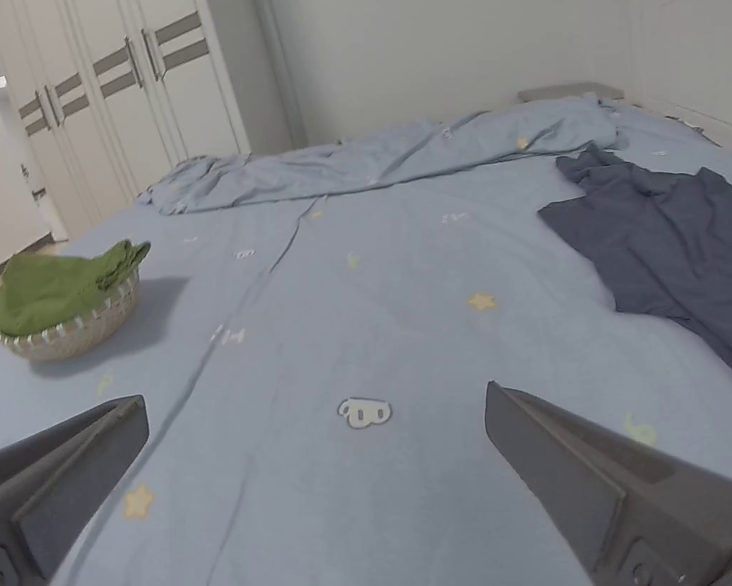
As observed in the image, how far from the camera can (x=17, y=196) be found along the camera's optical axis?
2315 millimetres

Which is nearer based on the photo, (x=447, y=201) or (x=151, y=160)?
(x=447, y=201)

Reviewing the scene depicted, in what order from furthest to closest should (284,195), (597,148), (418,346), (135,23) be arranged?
(135,23) → (284,195) → (597,148) → (418,346)

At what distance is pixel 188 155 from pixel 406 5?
1.282m

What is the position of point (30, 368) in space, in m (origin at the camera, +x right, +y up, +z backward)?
(-0.547, -0.156, -0.464)

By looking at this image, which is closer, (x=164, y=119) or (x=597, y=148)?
(x=597, y=148)

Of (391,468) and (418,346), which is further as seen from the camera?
(418,346)

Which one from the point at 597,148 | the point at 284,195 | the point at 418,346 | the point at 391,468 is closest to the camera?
the point at 391,468

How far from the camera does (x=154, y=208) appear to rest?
1141 mm

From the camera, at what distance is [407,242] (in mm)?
613

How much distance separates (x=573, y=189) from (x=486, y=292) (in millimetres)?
354

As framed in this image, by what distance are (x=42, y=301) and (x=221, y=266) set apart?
323mm

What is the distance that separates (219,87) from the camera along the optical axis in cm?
127.6

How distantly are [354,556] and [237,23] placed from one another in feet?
6.003

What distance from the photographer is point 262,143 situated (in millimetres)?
1537

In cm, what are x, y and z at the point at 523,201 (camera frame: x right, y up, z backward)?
(29.7, 15.9, -64.9)

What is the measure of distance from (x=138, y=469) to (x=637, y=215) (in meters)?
0.725

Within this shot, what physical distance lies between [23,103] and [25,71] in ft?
0.717

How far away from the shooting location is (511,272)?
491 millimetres

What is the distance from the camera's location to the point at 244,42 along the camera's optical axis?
4.450 feet

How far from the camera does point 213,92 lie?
1.293 meters

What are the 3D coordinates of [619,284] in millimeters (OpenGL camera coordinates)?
(306, -1, -406)

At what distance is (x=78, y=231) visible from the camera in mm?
1905
